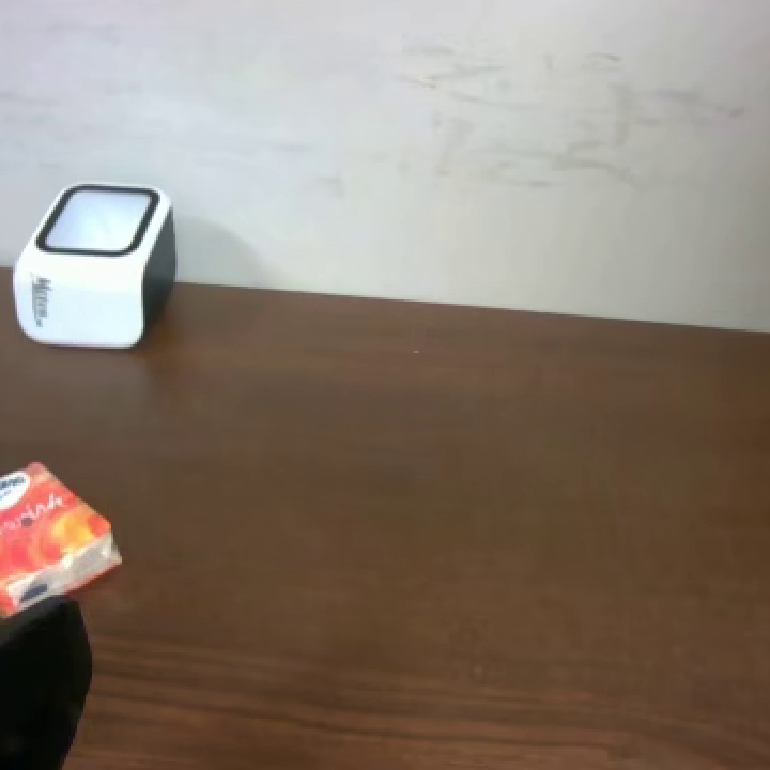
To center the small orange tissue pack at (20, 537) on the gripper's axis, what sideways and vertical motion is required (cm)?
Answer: left: 17.9, down: 11.4
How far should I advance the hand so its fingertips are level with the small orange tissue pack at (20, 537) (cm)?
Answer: 17.1
